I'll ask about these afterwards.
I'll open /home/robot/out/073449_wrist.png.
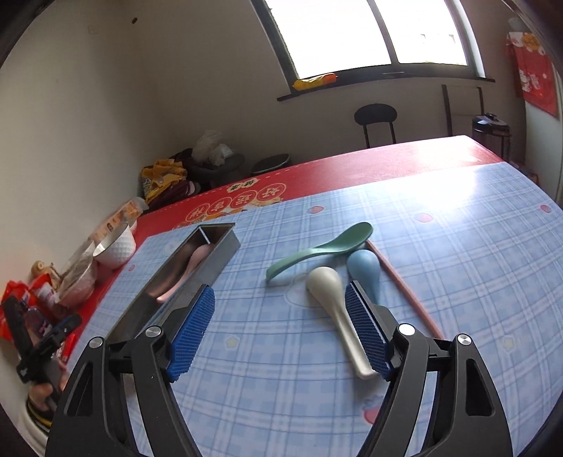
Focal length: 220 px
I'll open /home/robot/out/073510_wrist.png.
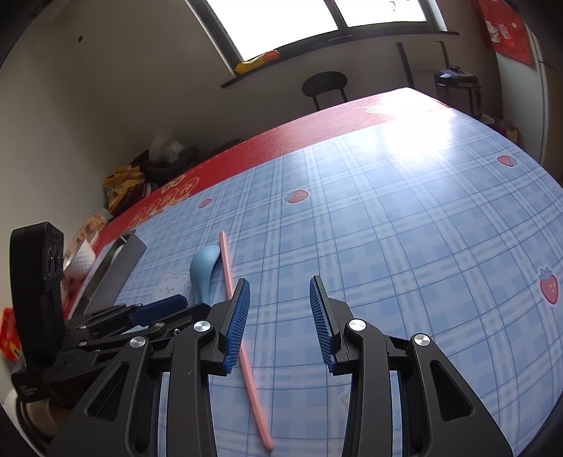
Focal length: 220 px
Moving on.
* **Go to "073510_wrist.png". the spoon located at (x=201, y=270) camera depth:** 0.202 m
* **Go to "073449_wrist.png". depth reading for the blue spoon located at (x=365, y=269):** 0.210 m
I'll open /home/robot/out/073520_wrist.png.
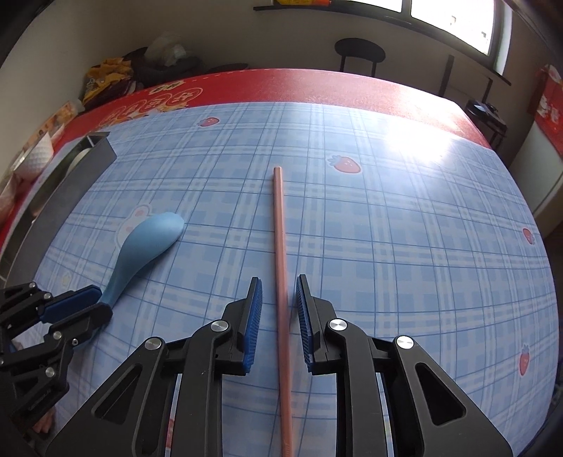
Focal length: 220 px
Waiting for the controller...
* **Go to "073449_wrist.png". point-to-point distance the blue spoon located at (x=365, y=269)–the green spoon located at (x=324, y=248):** 0.066 m
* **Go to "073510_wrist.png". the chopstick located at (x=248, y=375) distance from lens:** 0.121 m
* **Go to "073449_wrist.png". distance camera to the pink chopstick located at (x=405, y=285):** 0.188 m
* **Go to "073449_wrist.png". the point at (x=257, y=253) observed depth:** 0.325 m
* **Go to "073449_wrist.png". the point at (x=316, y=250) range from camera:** 0.260 m
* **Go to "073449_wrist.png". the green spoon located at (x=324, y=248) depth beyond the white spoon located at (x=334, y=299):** 0.064 m
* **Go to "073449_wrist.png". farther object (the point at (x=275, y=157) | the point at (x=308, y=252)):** the point at (x=275, y=157)
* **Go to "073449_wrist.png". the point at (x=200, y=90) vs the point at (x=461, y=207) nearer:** the point at (x=461, y=207)
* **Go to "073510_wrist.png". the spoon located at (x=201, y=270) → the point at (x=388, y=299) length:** 0.165 m
